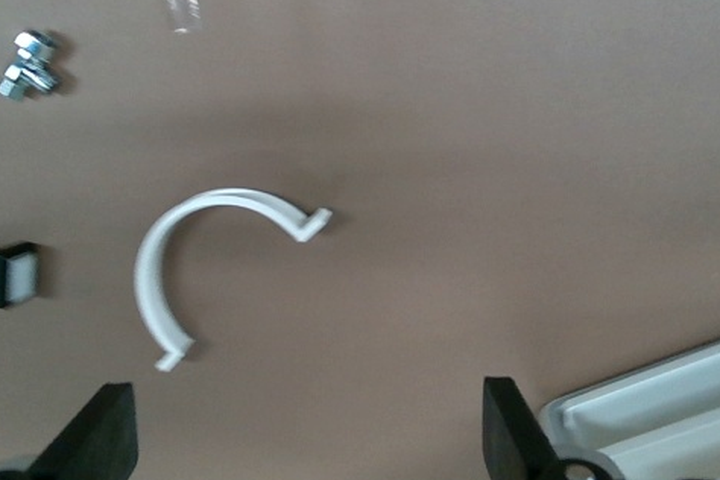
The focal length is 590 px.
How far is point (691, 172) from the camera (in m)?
0.433
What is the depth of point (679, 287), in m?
0.452
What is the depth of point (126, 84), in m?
0.468
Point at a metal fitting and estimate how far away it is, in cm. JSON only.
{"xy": [29, 72], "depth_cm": 46.1}
